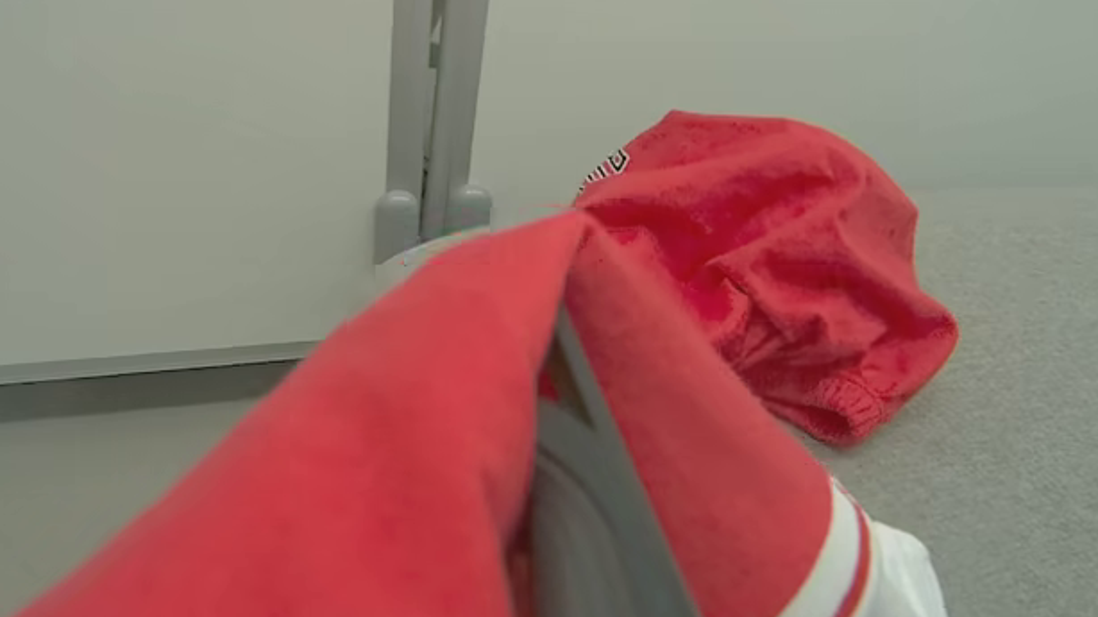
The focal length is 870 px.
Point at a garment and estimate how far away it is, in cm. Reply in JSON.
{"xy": [751, 206], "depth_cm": 36.0}
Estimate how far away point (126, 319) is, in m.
0.80
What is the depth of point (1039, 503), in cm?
31.9
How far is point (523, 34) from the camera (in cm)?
76.1
